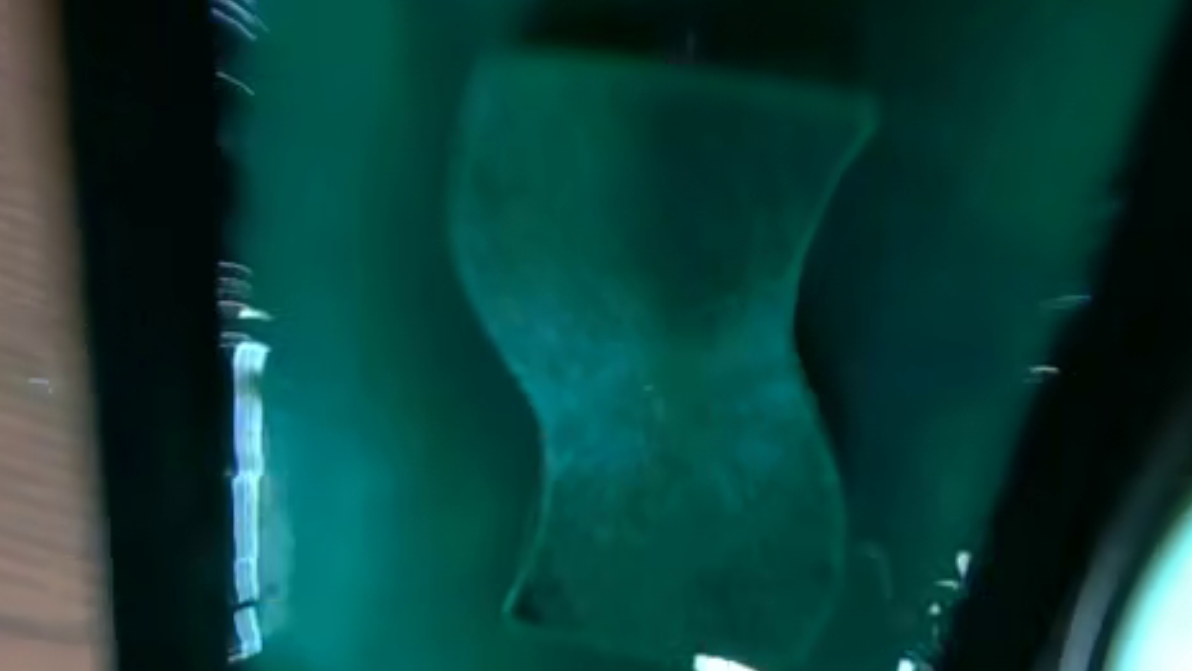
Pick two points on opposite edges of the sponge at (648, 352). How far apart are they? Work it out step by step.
Actual span: about 10.9 cm
Endpoints: (627, 655), (668, 65)
Apparent span = sqrt((668 - 627)^2 + (655 - 65)^2) = 591 px
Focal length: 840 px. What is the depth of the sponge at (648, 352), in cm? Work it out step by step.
Distance from the camera = focal length * actual span / apparent span = 840 * 10.9 / 591 = 15.5 cm
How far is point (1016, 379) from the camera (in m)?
0.180
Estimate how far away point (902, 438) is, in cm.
18.5
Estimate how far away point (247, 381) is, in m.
0.185
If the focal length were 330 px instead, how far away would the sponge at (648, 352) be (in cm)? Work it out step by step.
Distance from the camera = focal length * actual span / apparent span = 330 * 10.9 / 591 = 6.1 cm
